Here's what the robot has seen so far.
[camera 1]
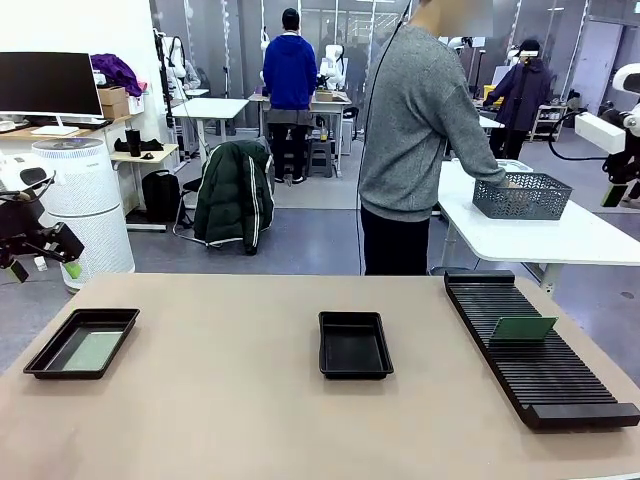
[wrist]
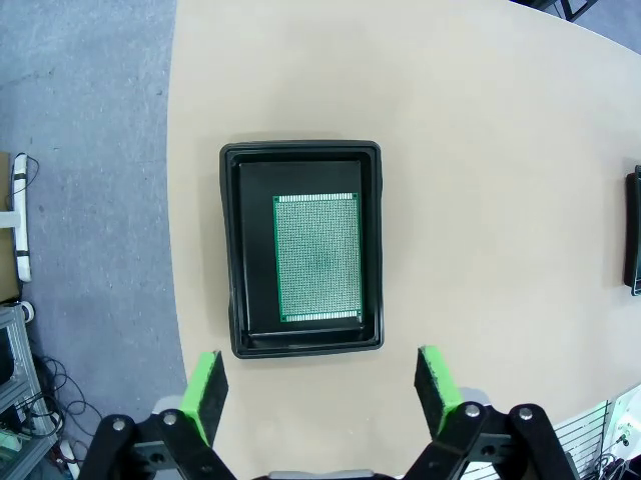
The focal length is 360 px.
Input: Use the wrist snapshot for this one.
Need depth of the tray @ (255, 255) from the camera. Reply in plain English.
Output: Roughly 33.1cm.
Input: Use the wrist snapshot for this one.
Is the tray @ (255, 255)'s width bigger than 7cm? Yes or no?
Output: Yes.
